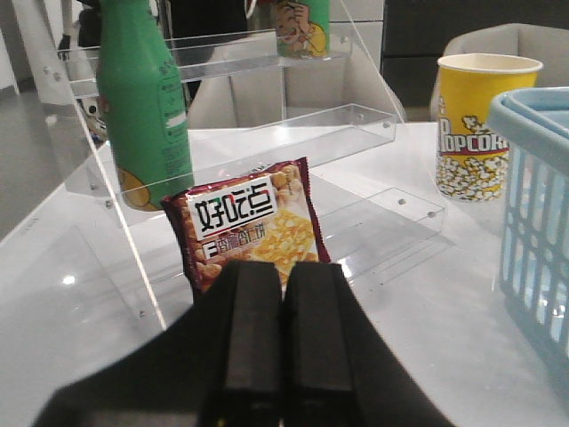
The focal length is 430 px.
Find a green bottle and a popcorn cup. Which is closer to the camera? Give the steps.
Green bottle: at (140, 92), depth ≈ 33.7 cm
Popcorn cup: at (471, 153), depth ≈ 56.5 cm
Compare the depths: 33.7 < 56.5
Closer: green bottle
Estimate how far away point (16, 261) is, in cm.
49.7
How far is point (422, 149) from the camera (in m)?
0.791
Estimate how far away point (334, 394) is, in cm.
7.0
